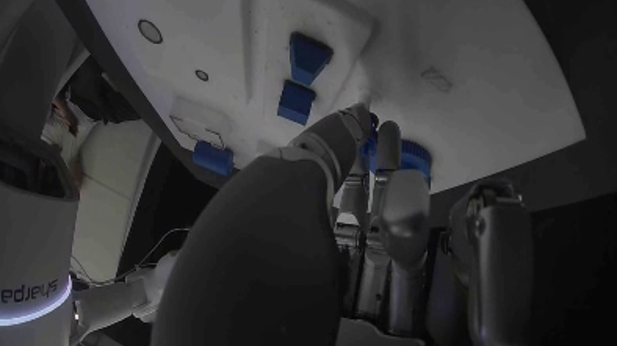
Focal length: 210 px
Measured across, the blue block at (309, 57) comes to 1.8 centimetres.
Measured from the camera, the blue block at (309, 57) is 10.4 centimetres away.
